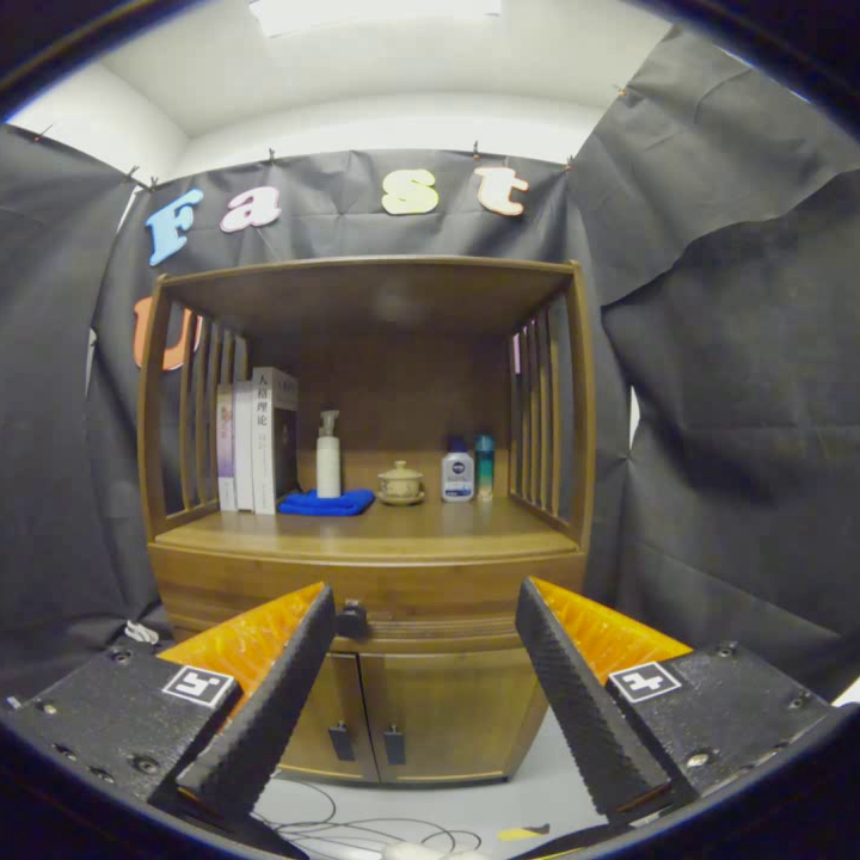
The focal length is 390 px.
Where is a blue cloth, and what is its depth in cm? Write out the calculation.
Location: (301, 503)
Endpoints: (282, 502), (372, 502)
Size in pixels = 372 - 282 = 90 px
Real size: about 15.9 cm
Depth = focal length * real size / size in pixels = 390 * 15.9 / 90 = 68.9 cm
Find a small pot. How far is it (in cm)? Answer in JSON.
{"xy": [401, 479], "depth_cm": 70.3}
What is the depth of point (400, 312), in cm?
62.3
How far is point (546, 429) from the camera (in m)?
0.571
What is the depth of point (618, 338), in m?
1.008
